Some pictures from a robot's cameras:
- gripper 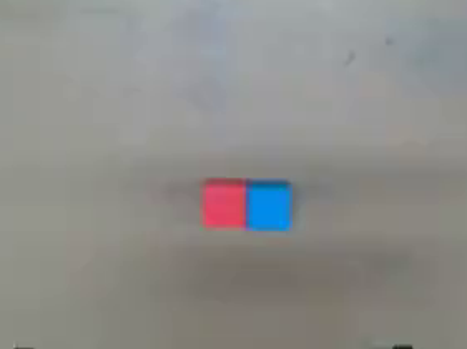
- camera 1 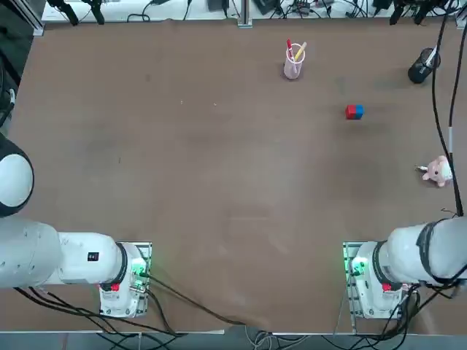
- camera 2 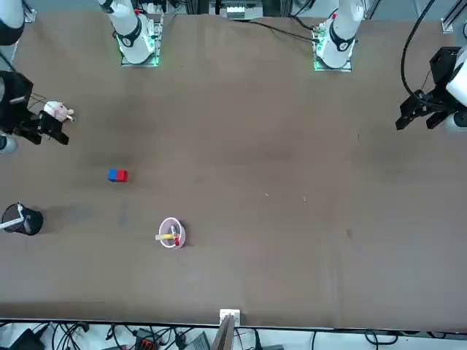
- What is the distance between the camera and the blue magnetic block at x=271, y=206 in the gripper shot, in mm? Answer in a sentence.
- The distance between the camera and the blue magnetic block at x=271, y=206 in the gripper shot comes out to 522 mm.
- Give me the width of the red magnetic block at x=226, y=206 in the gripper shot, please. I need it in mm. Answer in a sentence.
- The true width of the red magnetic block at x=226, y=206 in the gripper shot is 35 mm.
